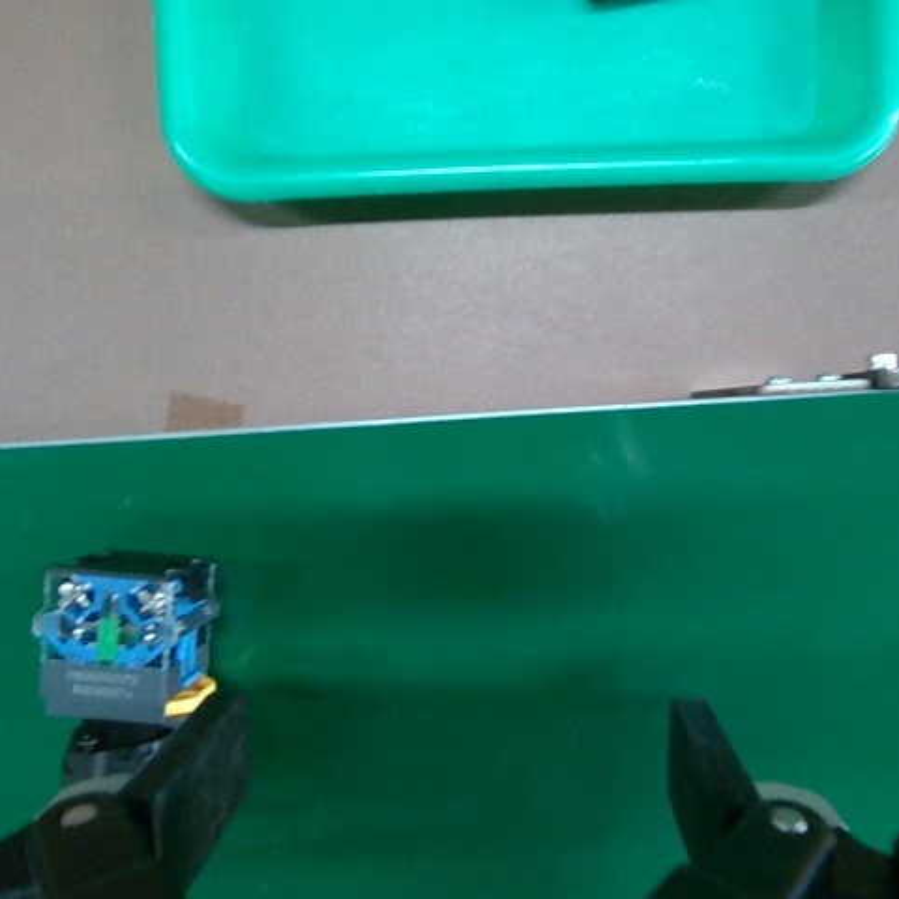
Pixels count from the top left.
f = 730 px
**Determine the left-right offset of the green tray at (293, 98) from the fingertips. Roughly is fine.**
Left: 7 cm

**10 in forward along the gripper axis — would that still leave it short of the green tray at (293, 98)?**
No

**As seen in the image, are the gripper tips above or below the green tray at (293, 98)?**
Below

